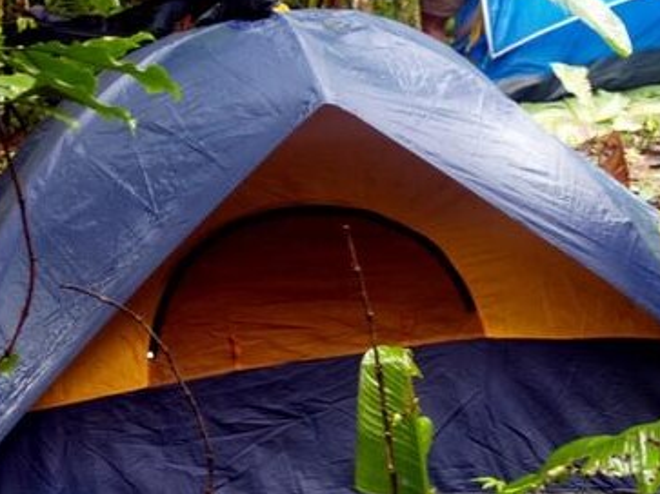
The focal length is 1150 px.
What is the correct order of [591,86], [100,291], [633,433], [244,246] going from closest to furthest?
[633,433]
[100,291]
[244,246]
[591,86]

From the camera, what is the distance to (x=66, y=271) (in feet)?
8.40

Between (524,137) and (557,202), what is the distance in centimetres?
22

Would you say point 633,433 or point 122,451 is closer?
point 633,433

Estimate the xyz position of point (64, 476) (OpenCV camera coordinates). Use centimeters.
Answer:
(-59, 51, 261)

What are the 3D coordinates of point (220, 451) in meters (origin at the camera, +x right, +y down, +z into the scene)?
(-0.25, 0.47, 2.69)

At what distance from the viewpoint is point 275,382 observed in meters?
2.80

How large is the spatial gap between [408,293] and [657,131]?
3061 millimetres

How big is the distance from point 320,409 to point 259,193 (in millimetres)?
571

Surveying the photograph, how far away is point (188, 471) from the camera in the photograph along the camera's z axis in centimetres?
266

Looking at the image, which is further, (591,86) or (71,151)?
(591,86)

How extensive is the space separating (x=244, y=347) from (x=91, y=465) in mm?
464

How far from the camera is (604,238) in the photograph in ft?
8.55

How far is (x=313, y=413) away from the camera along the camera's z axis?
277 centimetres

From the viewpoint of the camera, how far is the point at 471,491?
8.82 feet

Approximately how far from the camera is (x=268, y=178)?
2914 millimetres

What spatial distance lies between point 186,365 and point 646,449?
1.37m

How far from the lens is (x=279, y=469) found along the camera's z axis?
2.70 m

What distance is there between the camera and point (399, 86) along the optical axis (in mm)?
2724

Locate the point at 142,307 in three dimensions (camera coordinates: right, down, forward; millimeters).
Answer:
(-451, 147, 2794)

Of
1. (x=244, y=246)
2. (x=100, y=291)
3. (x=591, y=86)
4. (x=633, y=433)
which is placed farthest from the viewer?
(x=591, y=86)

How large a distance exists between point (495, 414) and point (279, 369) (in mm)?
531
